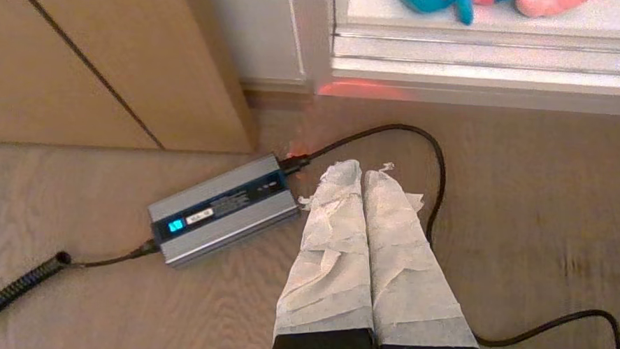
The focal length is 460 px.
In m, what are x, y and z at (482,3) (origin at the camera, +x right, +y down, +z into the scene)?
(0.286, -0.283, 0.767)

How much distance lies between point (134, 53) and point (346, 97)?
40.3cm

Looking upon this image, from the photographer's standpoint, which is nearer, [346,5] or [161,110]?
[161,110]

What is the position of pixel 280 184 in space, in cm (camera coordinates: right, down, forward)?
(-4.7, 1.6, 72.9)

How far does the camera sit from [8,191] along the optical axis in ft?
2.660

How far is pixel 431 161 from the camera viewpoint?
78.5 centimetres

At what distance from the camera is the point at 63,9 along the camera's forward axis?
480mm

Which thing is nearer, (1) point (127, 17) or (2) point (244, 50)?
(1) point (127, 17)

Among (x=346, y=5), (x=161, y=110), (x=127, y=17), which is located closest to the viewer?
(x=127, y=17)

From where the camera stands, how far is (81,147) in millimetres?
831

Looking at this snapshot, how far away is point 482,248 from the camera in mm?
724

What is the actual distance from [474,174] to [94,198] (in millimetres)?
657

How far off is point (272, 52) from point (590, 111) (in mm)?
564

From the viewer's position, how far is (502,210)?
74.6 cm

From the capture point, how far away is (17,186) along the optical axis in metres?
0.813

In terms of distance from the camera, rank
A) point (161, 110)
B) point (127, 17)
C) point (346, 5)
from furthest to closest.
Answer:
point (346, 5), point (161, 110), point (127, 17)

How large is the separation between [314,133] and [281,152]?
0.222ft

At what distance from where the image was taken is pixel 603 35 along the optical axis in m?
0.766

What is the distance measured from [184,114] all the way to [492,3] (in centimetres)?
54.6

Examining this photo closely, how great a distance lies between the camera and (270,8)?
0.636m

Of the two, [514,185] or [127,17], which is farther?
[514,185]

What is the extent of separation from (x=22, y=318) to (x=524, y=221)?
0.831 metres

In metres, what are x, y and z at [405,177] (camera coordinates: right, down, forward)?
(0.160, 0.005, 0.767)
